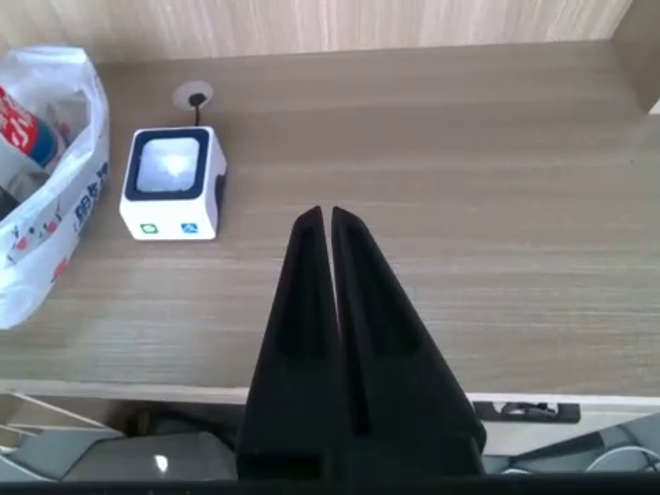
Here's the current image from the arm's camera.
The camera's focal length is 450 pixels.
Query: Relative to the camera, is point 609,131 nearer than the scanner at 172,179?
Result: nope
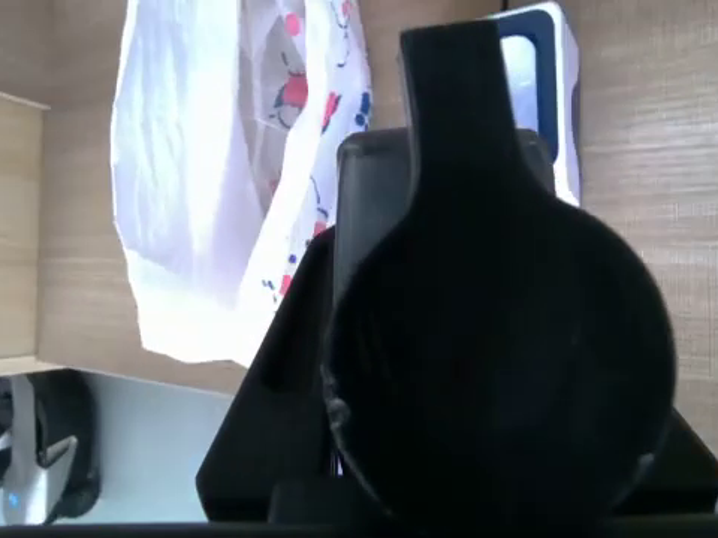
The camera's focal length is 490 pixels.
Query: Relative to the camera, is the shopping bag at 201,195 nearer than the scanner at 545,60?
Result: nope
